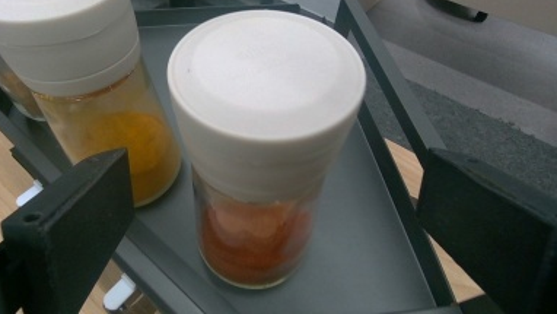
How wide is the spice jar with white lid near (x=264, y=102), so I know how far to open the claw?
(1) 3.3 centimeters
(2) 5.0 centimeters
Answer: (2) 5.0 centimeters
